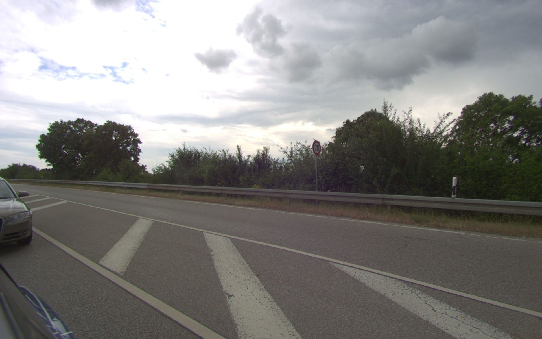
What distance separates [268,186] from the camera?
14206 millimetres

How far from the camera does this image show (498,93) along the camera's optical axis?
25923 mm

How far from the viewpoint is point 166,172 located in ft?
71.1

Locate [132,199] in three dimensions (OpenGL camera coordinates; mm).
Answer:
(-7591, -1705, -15963)

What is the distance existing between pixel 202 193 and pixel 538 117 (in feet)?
86.7

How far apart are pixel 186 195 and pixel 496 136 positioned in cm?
2836

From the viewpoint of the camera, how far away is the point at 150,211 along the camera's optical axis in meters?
10.8

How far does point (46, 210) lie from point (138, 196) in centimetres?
668

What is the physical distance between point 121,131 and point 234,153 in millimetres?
28183

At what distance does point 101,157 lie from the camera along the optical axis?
38.7 meters

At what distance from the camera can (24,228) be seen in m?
5.72

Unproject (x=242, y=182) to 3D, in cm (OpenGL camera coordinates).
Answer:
(-146, -77, -1658)

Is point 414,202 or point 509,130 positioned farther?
point 509,130

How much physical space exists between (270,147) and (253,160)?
8.83 ft

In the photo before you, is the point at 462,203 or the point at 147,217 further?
the point at 147,217

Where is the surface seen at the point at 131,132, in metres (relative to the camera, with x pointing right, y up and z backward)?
(-18.74, 4.92, -39.06)

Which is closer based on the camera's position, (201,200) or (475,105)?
(201,200)

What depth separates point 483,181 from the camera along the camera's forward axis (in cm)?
867

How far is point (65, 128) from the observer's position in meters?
42.5

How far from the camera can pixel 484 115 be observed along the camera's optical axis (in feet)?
82.6

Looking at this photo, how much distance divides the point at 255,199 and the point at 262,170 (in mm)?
3547

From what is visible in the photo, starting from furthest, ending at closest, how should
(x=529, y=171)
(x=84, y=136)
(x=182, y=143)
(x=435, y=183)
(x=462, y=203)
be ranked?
(x=84, y=136)
(x=182, y=143)
(x=435, y=183)
(x=529, y=171)
(x=462, y=203)

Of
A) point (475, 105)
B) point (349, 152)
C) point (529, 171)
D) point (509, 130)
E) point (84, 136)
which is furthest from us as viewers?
point (84, 136)
